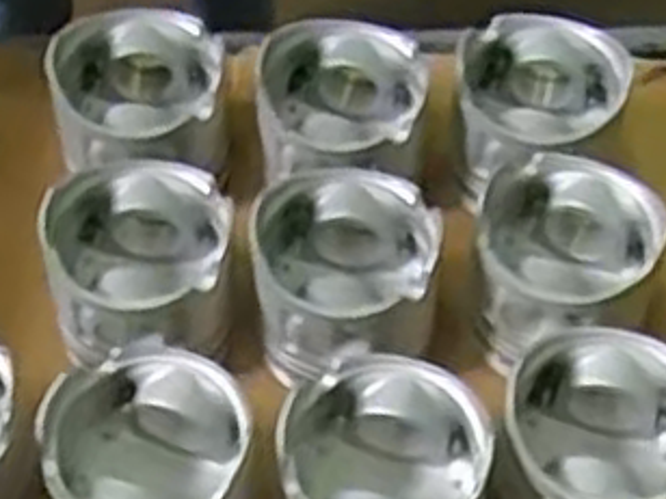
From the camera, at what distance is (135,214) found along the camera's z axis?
71.1cm

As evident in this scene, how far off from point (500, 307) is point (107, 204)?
0.20 metres

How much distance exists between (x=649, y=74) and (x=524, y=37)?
0.11 meters

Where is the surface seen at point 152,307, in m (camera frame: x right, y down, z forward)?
(-0.086, 0.028, 0.654)

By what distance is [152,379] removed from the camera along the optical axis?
63.4 centimetres

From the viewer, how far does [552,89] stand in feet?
2.54

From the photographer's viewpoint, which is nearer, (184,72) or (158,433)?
(158,433)

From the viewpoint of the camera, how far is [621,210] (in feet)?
2.29

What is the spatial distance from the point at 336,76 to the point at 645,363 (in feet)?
0.83

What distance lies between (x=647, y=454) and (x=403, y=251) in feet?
0.53

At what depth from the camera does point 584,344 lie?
63.6cm

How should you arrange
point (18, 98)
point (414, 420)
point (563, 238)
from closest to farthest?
point (414, 420) → point (563, 238) → point (18, 98)

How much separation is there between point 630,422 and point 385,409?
11.8 centimetres

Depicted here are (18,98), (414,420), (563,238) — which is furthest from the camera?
(18,98)

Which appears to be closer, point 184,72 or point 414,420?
point 414,420

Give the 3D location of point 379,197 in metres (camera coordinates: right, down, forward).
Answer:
(0.023, -0.026, 0.690)

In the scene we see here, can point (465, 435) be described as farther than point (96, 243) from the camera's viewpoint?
No

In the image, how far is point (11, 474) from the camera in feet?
2.12

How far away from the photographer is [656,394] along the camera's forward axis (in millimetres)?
642

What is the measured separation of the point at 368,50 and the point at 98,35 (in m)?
0.15

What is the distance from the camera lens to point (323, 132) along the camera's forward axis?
728 millimetres

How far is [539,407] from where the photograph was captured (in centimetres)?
65.8

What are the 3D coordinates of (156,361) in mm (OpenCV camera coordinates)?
(-81, 52, 634)
